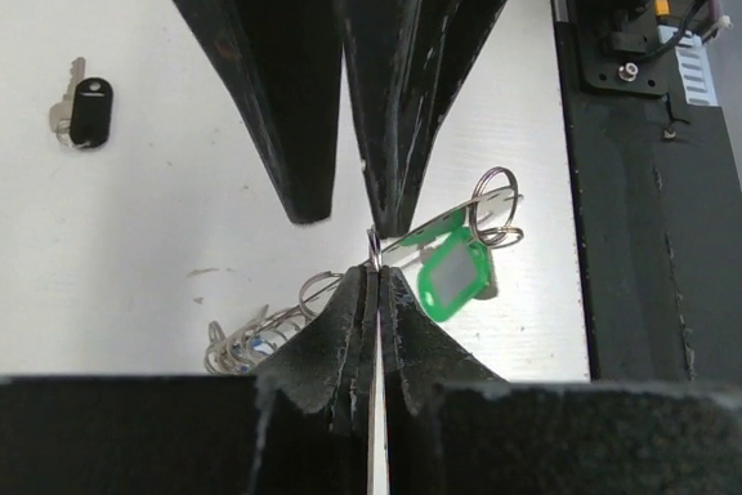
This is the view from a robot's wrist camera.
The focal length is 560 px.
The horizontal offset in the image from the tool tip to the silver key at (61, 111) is 19.5 centimeters to the left.
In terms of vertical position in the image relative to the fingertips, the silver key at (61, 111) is further up.
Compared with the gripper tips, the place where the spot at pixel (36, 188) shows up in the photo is higher.
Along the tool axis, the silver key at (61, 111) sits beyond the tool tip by 17.9 centimeters.
